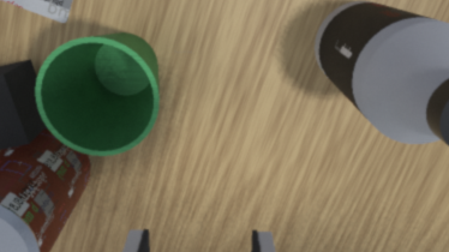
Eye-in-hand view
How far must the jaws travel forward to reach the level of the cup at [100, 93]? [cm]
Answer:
18.9 cm
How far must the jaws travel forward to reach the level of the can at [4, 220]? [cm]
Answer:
8.3 cm
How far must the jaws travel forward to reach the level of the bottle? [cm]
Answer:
6.6 cm
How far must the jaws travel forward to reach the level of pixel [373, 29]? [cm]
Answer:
11.4 cm
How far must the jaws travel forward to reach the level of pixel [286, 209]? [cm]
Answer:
20.7 cm
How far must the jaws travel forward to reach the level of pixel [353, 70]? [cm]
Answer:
10.6 cm
